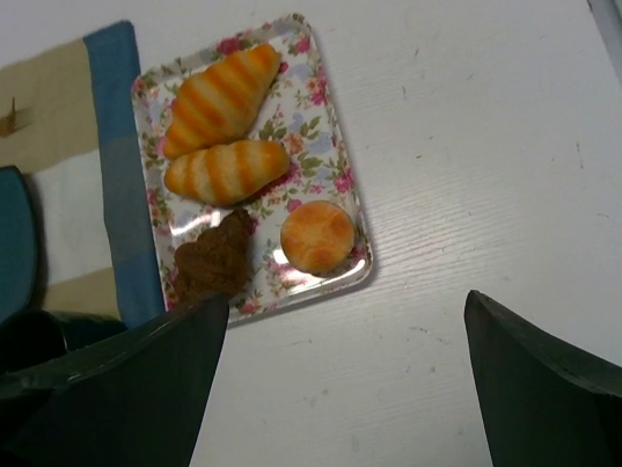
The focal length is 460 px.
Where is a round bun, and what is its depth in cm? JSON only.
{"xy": [319, 232], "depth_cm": 39.9}
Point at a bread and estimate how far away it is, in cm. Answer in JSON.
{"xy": [218, 102], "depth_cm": 43.6}
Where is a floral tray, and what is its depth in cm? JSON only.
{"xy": [298, 118], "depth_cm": 46.5}
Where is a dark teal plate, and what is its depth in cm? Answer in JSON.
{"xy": [14, 232], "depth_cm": 49.6}
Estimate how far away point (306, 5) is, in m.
0.487
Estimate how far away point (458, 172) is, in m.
0.423
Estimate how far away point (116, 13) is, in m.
0.541
